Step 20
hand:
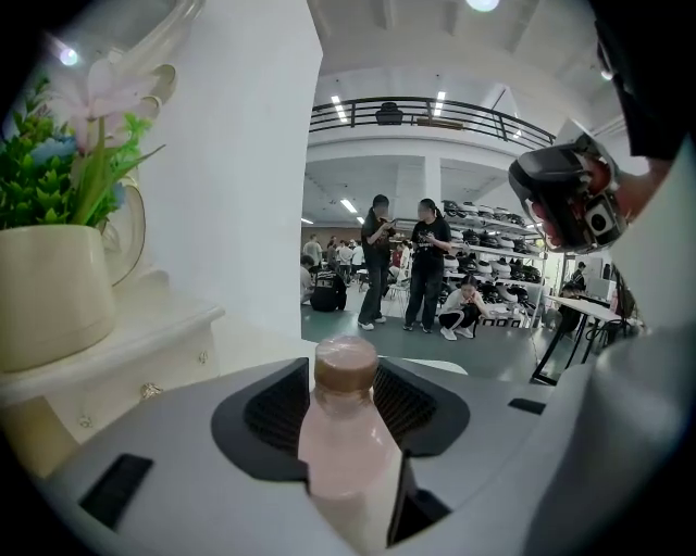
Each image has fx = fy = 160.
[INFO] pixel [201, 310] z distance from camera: 0.13 meters
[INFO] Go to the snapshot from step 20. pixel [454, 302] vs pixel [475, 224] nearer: pixel [454, 302]
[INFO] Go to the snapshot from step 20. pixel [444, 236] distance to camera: 1.59 meters
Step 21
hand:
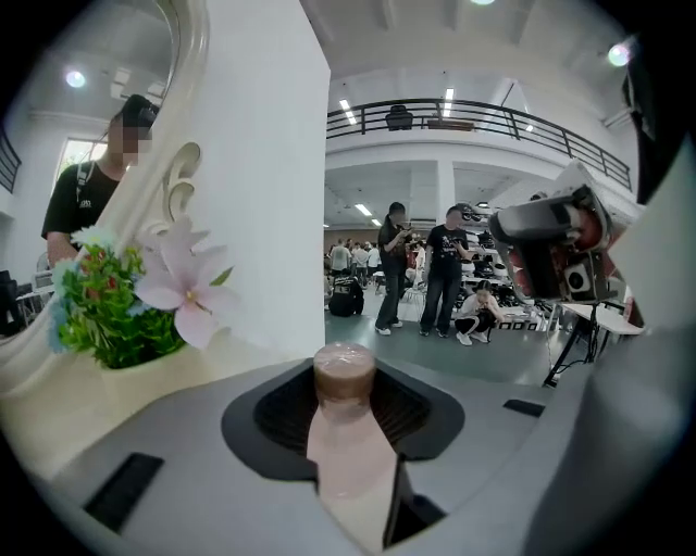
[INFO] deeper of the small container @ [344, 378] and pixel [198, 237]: pixel [198, 237]
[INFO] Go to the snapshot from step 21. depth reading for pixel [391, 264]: 2.00 meters
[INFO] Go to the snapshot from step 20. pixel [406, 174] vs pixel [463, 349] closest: pixel [463, 349]
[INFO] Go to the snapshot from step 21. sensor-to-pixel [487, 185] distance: 2.36 meters
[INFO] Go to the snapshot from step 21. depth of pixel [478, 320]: 1.46 meters
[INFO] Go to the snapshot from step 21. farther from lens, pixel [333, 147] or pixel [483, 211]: pixel [333, 147]
